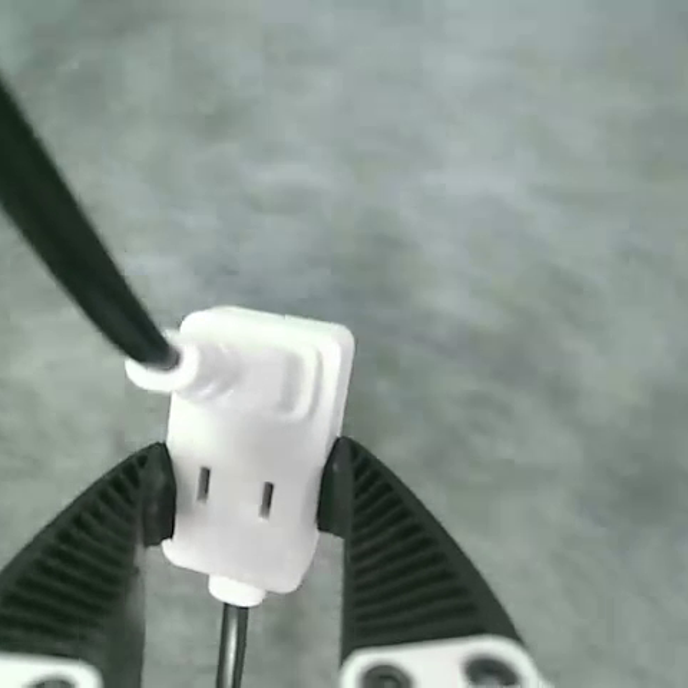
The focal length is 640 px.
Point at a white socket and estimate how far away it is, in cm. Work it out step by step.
Location: (255, 416)
Edges: (203, 573), (248, 310)
Apparent size = √((248 - 203)² + (573 - 310)²) = 267 px
Real size ≈ 5.2 cm
Depth = focal length × real size / apparent size = 640 × 5.2 / 267 = 12.5 cm
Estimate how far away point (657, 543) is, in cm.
15.9
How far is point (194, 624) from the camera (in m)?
0.162
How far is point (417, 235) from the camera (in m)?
0.138
